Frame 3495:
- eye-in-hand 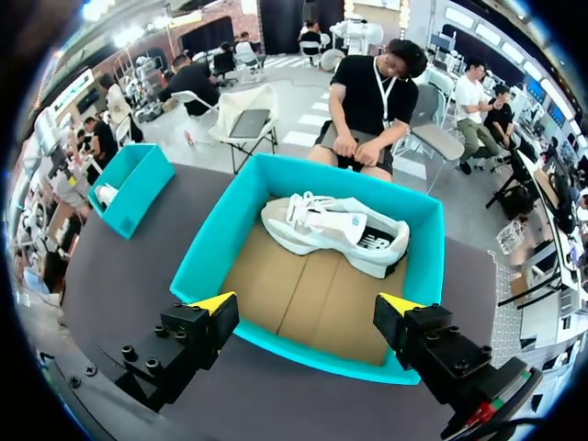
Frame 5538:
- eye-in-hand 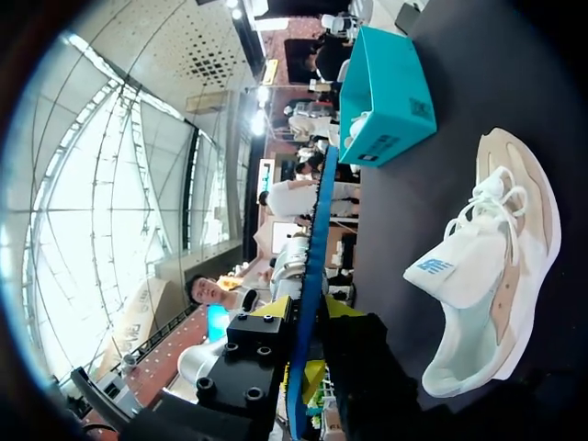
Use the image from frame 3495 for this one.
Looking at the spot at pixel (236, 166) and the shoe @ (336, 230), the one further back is the spot at pixel (236, 166).
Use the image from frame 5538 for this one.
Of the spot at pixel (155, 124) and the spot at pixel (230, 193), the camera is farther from the spot at pixel (230, 193).
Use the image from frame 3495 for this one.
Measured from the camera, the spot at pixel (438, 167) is 163.4cm away.
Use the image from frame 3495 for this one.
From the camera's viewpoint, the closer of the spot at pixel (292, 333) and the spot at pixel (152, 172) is the spot at pixel (292, 333).
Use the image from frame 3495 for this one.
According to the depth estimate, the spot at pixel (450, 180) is 154.2cm from the camera.
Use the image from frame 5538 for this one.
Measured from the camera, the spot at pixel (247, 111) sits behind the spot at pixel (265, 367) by 538.6cm.
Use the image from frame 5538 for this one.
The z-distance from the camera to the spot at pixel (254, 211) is 689.1cm.
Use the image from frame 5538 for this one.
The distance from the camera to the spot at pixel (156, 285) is 360.6cm.
